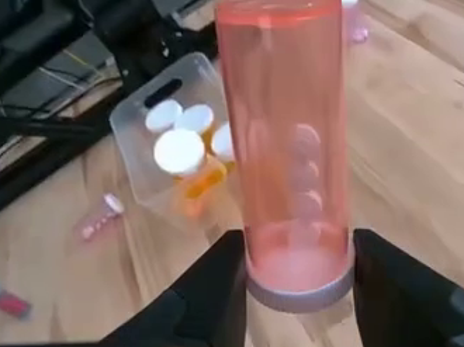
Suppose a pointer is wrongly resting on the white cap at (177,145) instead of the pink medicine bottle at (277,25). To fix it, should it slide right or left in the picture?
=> right
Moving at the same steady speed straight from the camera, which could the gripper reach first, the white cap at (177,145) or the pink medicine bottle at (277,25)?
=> the pink medicine bottle
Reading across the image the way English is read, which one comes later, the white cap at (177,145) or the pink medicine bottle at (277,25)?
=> the pink medicine bottle
